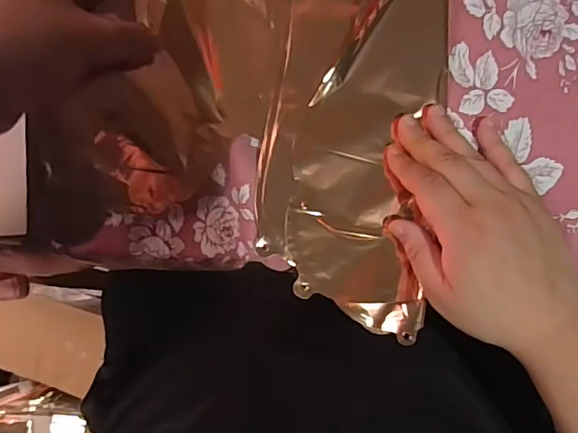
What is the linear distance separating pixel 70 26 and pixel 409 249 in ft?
0.83

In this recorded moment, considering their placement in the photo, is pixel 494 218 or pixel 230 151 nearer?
pixel 494 218

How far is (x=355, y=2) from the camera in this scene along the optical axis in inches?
15.14

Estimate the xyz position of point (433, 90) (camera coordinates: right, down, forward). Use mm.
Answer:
(113, -97, 370)

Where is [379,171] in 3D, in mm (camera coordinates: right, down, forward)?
(72, -34, 371)

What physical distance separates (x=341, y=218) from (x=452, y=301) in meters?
0.10

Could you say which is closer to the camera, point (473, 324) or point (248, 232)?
point (473, 324)

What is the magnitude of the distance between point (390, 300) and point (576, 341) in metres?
0.13

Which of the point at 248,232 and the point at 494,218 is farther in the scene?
the point at 248,232

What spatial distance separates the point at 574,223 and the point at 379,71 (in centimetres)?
18.9

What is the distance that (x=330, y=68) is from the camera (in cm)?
37.6

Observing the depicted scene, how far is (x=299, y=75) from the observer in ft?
1.24

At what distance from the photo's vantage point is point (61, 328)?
0.86 m

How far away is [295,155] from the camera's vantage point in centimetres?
36.5

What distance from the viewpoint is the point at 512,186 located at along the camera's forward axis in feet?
1.08

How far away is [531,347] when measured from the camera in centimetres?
30.9

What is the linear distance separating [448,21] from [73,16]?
10.48 inches

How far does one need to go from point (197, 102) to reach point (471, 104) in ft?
0.68

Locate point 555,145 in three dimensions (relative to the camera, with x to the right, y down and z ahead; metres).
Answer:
(0.210, -0.055, 0.365)

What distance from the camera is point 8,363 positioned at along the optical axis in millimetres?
902

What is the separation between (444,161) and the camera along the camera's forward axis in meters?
0.34
